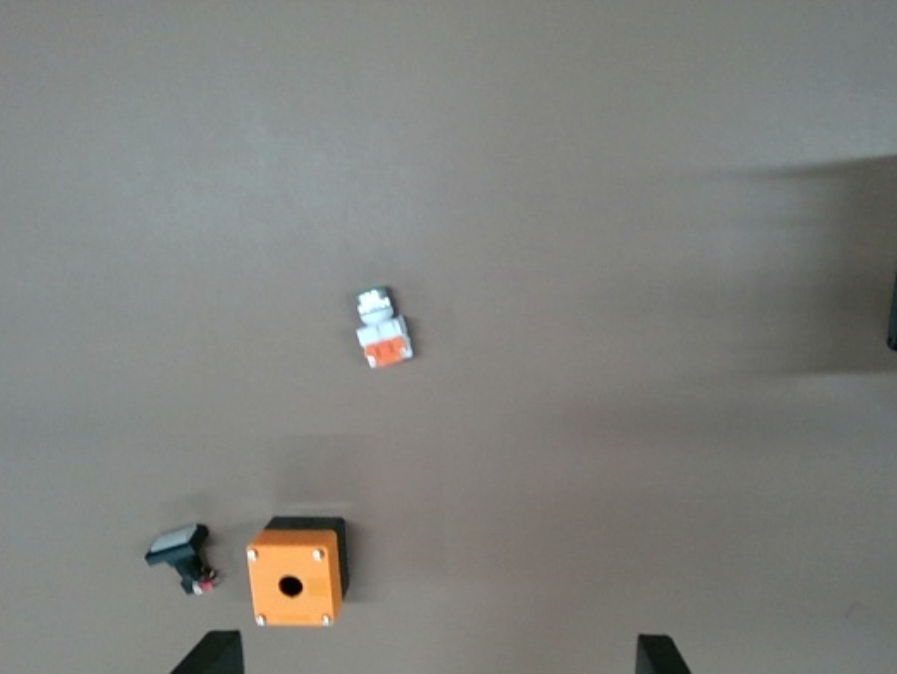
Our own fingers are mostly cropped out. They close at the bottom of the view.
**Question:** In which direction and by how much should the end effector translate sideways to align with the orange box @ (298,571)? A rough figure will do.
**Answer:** Left by 15 centimetres

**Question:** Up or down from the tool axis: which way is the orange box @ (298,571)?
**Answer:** Down

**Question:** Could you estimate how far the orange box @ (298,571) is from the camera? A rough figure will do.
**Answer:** About 57 centimetres

